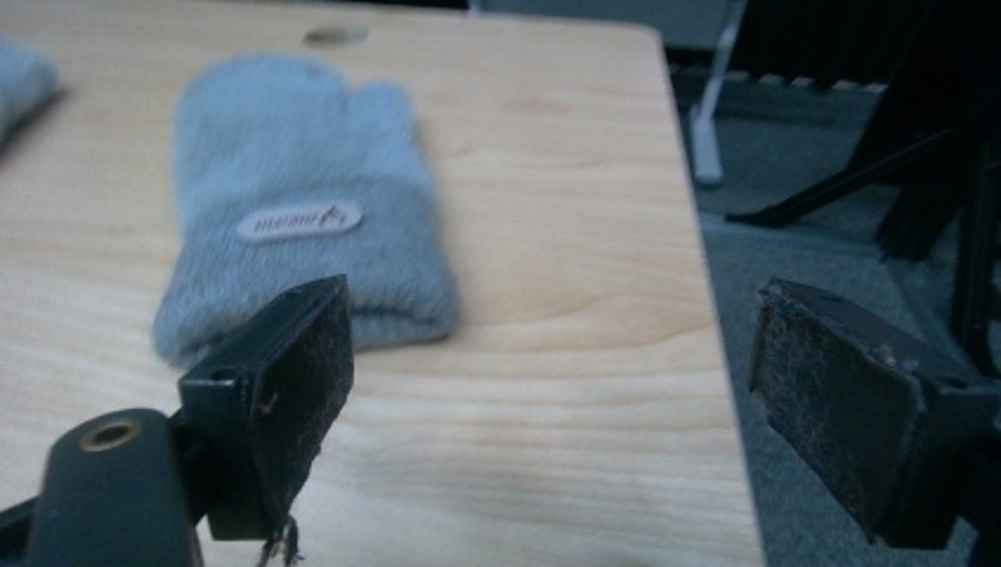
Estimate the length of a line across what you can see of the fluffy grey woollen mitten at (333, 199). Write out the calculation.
Physical size ≈ 9.0 cm
Edges: (180, 214), (434, 190)
Apparent size = √((434 - 180)² + (214 - 190)²) = 255 px
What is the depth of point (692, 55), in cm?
186.1
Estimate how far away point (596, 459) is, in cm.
13.8
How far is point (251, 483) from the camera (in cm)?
6.5
